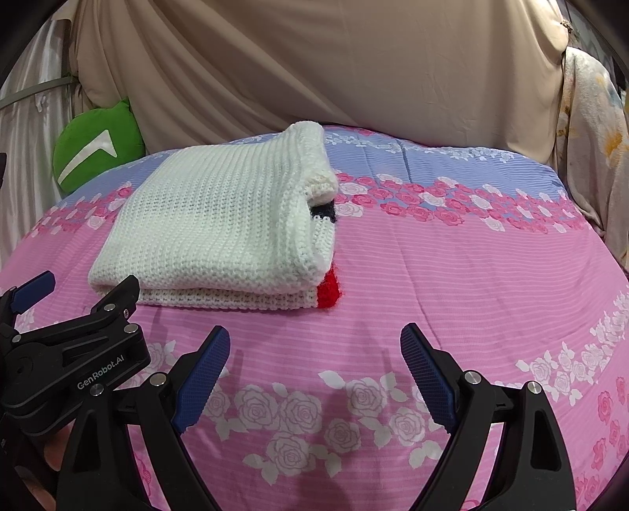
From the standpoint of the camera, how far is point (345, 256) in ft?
0.684

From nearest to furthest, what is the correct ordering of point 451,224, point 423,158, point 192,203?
point 192,203 < point 451,224 < point 423,158

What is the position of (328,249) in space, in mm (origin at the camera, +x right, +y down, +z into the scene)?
(8, -9, 151)

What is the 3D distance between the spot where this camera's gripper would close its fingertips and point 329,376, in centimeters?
3.2

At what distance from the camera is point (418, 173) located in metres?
0.343

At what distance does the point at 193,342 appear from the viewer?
0.488 feet

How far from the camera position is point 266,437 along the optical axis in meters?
0.108

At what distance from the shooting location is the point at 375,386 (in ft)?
0.422

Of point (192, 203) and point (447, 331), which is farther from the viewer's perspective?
point (192, 203)

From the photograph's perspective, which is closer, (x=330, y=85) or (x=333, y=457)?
(x=333, y=457)

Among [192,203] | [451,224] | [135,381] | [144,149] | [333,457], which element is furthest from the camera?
[144,149]

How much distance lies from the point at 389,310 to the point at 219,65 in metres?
0.603

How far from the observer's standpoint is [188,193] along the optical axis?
0.620 feet

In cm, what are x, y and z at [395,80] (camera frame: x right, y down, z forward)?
(17.0, -38.9, 39.1)

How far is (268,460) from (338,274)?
0.467ft

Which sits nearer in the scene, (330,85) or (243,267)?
(243,267)

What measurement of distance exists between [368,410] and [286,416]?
4.7 cm

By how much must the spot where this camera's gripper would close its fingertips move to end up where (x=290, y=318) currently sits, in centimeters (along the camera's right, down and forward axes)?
(-1.8, 0.1, 3.3)

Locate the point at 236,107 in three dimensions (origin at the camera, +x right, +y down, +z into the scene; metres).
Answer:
(-0.190, -0.377, 0.482)

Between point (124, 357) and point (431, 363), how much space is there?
0.409 feet

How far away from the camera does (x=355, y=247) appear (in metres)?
0.216

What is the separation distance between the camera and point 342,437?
0.108 m

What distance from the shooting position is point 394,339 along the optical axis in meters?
0.150

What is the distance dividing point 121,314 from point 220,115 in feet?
1.927

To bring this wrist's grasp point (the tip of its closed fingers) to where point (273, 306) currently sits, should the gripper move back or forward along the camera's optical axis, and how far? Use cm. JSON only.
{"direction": "forward", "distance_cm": 3.3}

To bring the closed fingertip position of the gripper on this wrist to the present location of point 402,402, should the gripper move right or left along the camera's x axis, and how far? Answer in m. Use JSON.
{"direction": "right", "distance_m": 0.050}

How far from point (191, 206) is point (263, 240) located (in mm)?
85
